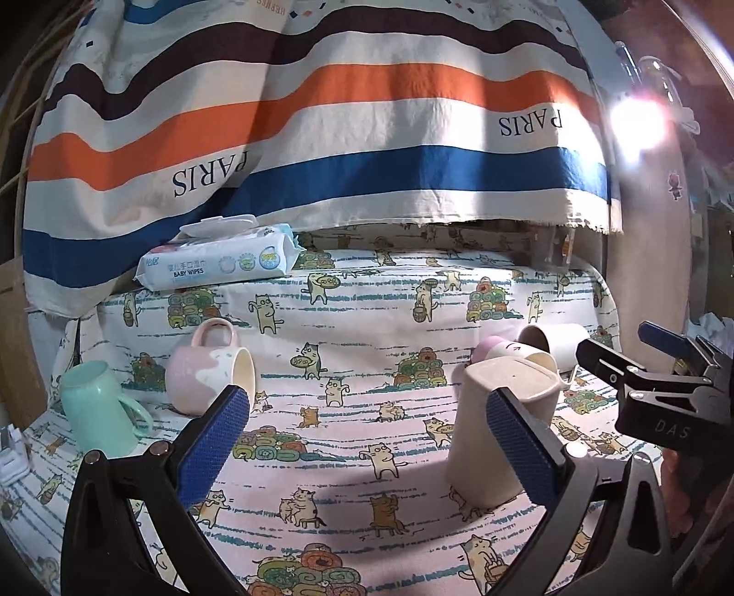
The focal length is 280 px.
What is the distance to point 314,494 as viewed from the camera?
18.9 cm

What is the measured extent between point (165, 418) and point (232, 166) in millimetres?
341

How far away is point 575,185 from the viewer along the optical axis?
29.3cm

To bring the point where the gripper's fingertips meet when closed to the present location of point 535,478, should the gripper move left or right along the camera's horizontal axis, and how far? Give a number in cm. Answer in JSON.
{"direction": "right", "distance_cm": 5.3}

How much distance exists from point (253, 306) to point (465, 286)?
27.3cm

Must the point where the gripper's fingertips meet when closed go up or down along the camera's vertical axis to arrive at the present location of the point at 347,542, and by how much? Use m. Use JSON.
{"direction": "down", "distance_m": 0.128}

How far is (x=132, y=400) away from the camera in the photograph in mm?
210

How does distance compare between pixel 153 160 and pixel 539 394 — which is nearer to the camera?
pixel 539 394

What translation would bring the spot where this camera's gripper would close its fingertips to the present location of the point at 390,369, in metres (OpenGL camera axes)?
(0.034, -0.052, -0.244)

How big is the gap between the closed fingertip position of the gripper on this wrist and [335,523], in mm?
130

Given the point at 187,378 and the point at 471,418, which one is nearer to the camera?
the point at 471,418

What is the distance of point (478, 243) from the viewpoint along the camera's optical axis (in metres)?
0.521

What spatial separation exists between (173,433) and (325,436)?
0.175 metres

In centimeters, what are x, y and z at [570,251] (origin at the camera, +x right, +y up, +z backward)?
(34.6, 9.2, -37.6)

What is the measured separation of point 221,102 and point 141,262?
0.747 ft

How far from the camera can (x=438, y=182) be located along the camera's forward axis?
35.0 cm

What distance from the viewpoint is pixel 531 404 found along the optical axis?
0.473 feet

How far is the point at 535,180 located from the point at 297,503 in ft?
1.641

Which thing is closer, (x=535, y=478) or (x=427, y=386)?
(x=535, y=478)

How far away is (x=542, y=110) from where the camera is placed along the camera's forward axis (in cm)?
28.4

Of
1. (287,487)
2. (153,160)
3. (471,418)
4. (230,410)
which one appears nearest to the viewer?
(230,410)

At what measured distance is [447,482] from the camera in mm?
198

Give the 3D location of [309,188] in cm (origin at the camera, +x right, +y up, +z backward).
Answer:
(-7.7, 16.5, -36.4)

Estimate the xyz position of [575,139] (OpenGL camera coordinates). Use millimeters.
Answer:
(315, 250, -277)

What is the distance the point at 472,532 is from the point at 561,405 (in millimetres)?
229

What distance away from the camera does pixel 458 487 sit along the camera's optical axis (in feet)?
0.604

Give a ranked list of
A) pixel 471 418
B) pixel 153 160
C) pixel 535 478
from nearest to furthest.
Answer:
pixel 535 478 < pixel 471 418 < pixel 153 160
